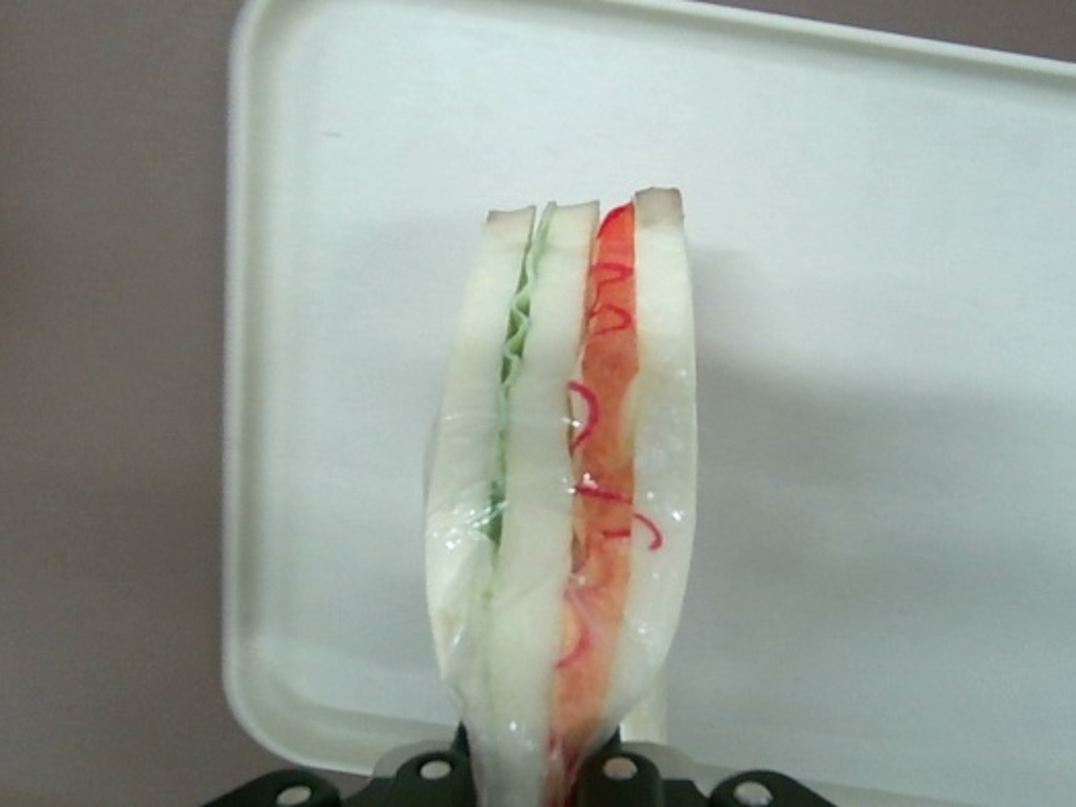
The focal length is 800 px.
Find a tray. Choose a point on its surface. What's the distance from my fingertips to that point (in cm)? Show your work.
Where the fingertips would meet: pixel (552, 707), depth ≈ 16.3 cm
Tray: pixel (978, 360), depth ≈ 24.9 cm
Ahead = object depth − fingertip depth = 24.9 − 16.3 = 8.6 cm
Right of the fingertips ≈ 12.7 cm
Down from the fingertips ≈ -8.1 cm
Total distance = √(ahead² + right² + down²) = √(8.6² + 12.7² + (-8.1)²) = 17.3 cm
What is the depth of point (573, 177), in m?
0.240
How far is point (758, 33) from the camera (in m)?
0.227
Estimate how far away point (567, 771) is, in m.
0.119
